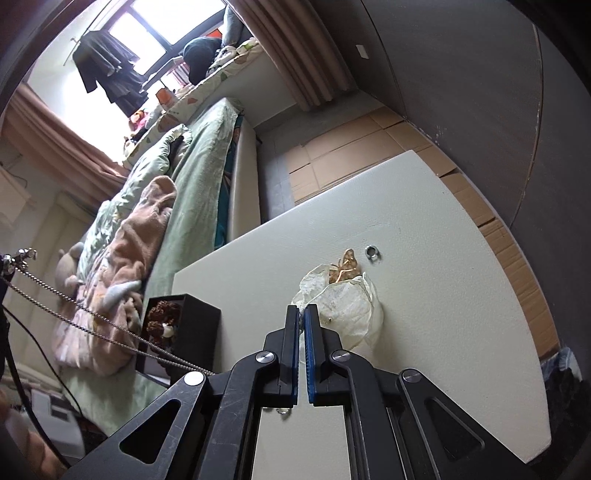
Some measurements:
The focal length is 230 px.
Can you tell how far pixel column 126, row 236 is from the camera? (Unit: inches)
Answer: Depth: 18.4 inches.
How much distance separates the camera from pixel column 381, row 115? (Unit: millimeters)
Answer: 1015 millimeters or so.
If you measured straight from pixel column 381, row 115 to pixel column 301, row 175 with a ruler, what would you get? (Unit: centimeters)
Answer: Straight line: 57.4 centimeters.
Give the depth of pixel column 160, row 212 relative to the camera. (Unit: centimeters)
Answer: I'd say 51.5 centimeters.
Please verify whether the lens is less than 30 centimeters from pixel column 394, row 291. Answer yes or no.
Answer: Yes.
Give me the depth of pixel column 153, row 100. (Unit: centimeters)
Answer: Roughly 161.0 centimeters.
